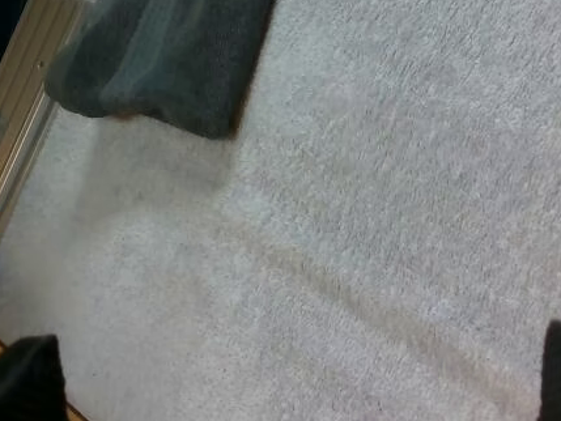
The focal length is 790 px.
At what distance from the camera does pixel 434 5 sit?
0.474 m

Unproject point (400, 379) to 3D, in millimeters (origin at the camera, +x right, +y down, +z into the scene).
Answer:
(65, 92, 441)

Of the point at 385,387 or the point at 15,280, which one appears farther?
the point at 15,280

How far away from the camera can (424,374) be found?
1.423 feet

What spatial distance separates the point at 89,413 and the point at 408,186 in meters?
0.293

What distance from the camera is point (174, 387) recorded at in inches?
21.19

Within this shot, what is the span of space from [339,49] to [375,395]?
0.217m

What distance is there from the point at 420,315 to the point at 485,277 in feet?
0.139

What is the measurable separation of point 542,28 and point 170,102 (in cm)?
24.6

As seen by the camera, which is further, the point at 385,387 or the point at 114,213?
the point at 114,213

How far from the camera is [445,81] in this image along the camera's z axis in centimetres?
46.0

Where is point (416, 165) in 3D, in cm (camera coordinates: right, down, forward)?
(7.8, -2.6, 46.1)

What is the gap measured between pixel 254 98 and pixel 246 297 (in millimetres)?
137

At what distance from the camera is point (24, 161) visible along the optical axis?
69.6 cm

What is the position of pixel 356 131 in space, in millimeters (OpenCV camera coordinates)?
(47, -49, 491)

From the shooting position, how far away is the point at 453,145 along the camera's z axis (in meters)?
0.449

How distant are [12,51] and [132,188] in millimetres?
228

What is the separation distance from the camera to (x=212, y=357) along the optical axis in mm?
524

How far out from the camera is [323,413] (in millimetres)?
466

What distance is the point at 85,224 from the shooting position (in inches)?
24.72
